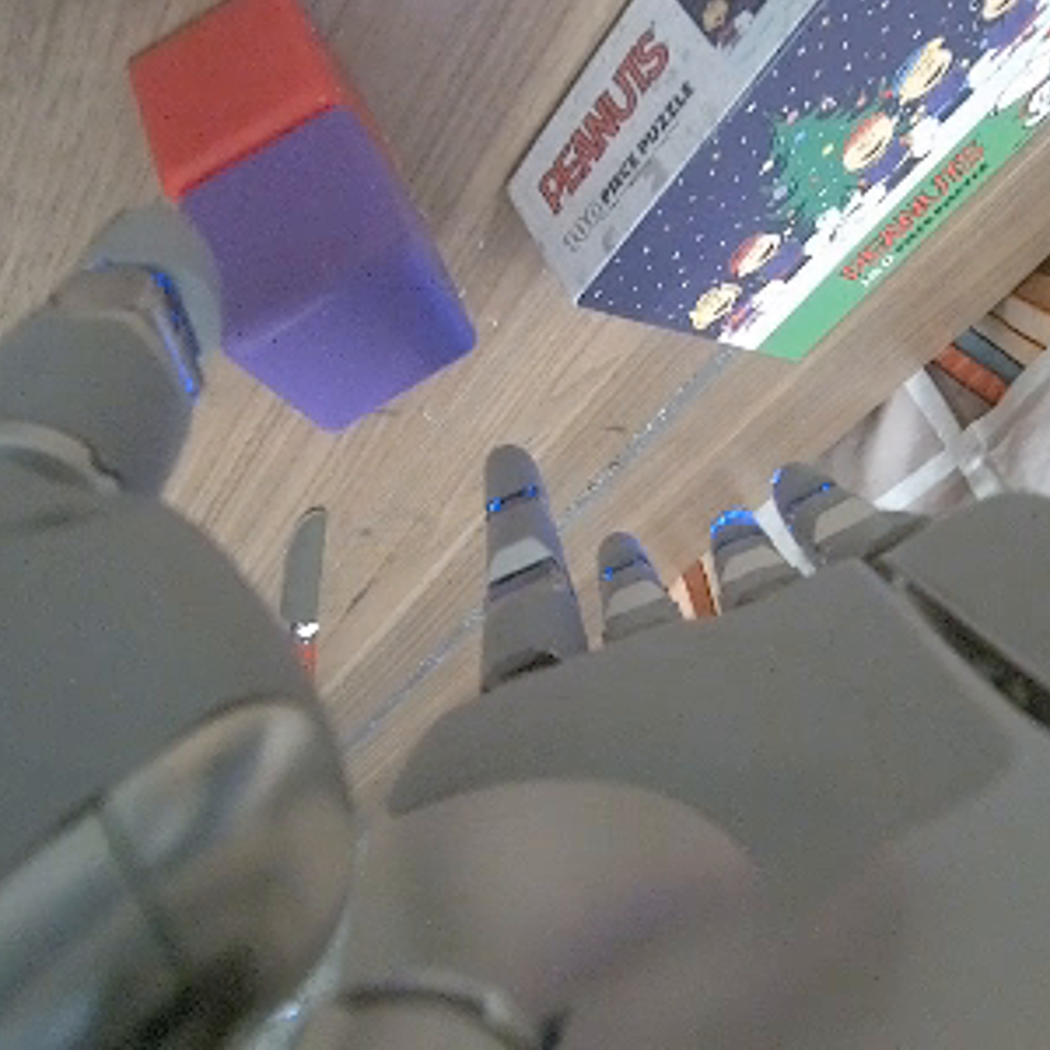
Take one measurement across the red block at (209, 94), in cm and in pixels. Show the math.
Real span ≈ 4.2 cm
Edge pixels: (144, 123), (320, 46)
Span in the image = √((320 - 144)² + (123 - 46)²) = 192 px
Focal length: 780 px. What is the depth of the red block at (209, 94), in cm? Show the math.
Distance from the camera = focal length · real span / span in the image = 780 · 4.2 / 192 = 17.1 cm
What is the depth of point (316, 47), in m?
0.176
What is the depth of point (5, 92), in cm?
17.4
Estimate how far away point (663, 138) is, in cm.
22.0
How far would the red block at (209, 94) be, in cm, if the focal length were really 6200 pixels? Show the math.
Distance from the camera = focal length · real span / span in the image = 6200 · 4.2 / 192 = 135.6 cm
